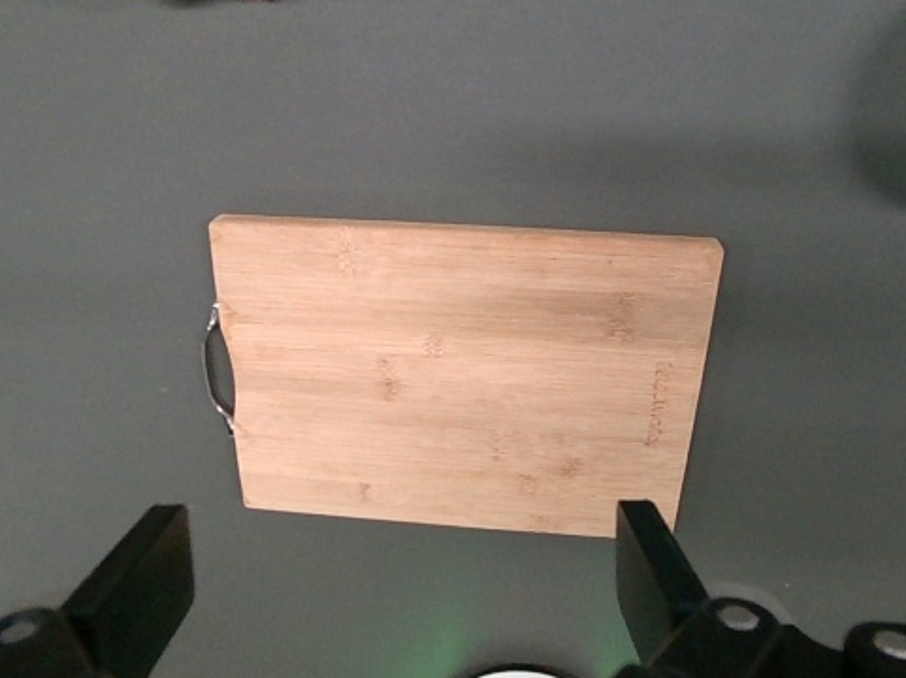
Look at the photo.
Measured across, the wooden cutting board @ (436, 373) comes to three hundred twenty-one millimetres.
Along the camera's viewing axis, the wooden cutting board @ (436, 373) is five hundred three millimetres out.
